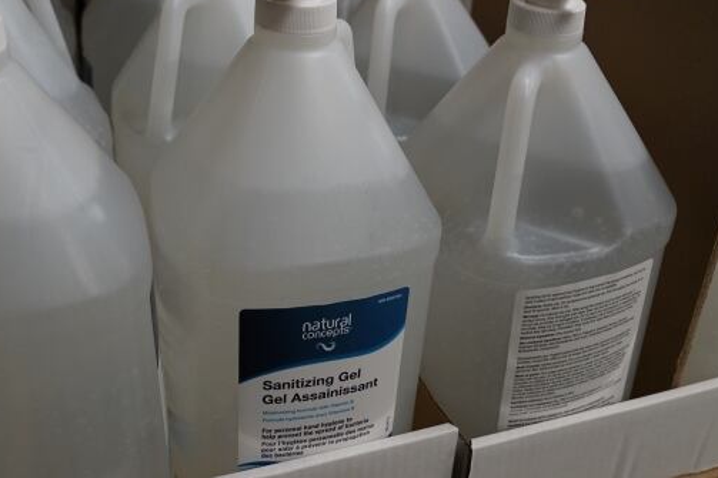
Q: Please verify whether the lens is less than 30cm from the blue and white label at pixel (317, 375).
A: no
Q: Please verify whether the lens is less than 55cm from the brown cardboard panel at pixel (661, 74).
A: no
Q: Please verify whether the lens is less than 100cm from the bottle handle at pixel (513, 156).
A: yes
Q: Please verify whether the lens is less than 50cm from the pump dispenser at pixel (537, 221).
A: no
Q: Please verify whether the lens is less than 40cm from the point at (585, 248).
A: no
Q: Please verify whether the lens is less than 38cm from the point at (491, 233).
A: no
